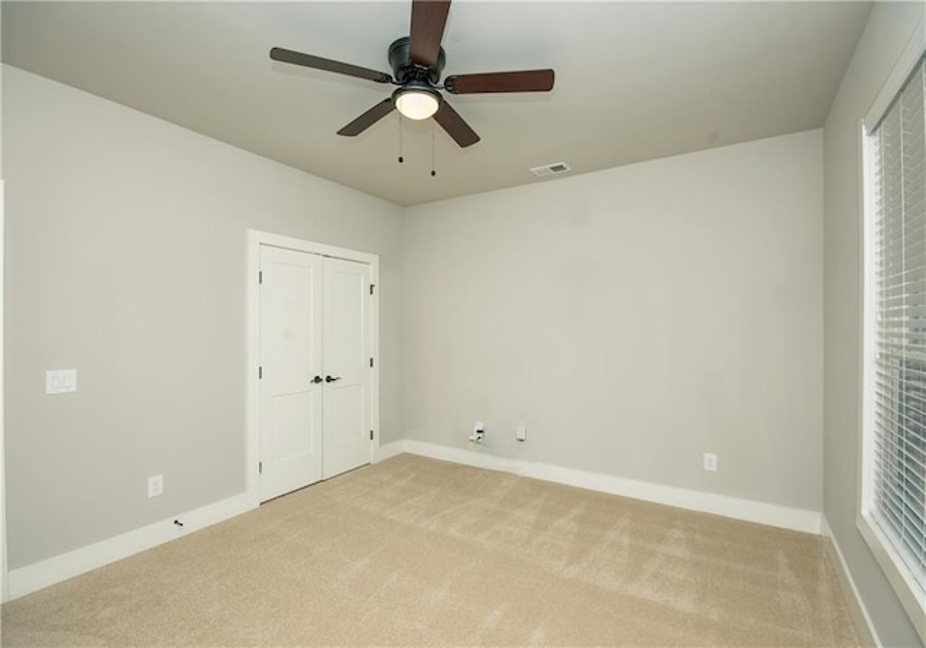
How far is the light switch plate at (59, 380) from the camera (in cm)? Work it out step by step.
Opposite edges: (45, 381), (77, 381)
Physical size: about 18.5 cm
Size in the image = 77 - 45 = 32 px
Focal length: about 440 px
Distance = focal length * physical size / size in the image = 440 * 18.5 / 32 = 254.4 cm
